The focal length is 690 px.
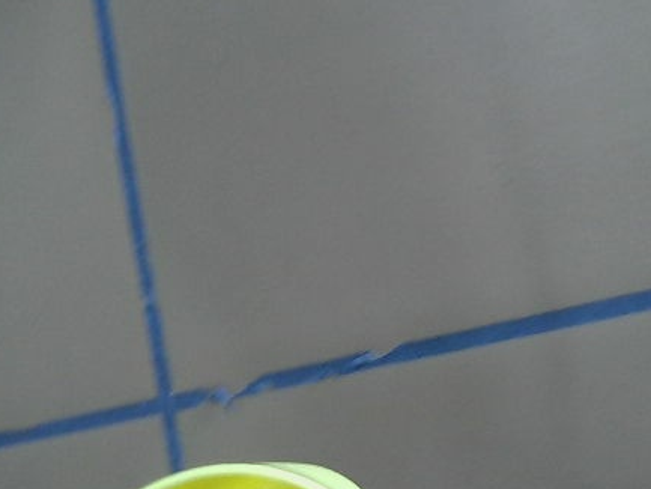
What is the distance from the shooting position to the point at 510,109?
0.358 m

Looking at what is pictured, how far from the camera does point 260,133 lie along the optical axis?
39.7 centimetres

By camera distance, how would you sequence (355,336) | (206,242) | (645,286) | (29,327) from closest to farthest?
(645,286), (355,336), (206,242), (29,327)

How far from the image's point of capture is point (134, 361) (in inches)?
16.10

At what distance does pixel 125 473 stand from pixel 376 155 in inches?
9.15

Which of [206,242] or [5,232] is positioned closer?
[206,242]

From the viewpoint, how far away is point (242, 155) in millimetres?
399

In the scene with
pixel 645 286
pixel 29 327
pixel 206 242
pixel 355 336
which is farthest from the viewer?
pixel 29 327

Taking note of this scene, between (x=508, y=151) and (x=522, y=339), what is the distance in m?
0.096

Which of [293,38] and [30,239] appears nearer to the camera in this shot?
[293,38]

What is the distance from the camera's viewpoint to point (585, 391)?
1.108 ft

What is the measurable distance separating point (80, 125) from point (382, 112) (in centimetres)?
18.9

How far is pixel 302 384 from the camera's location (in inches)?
14.92

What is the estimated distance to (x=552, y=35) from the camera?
354 millimetres

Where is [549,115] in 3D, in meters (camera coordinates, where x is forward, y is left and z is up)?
(0.352, -0.114, 0.066)

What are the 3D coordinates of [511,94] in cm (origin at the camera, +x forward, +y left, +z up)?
(35.8, -9.7, 7.8)

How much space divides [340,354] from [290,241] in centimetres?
6.8

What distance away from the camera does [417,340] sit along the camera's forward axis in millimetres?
363

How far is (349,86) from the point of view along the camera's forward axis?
1.259 ft

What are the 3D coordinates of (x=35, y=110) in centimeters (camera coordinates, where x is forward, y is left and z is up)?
(44.1, 18.2, 8.4)

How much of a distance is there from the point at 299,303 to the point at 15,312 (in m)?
0.185

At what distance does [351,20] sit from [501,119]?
0.101 meters

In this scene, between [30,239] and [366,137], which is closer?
[366,137]
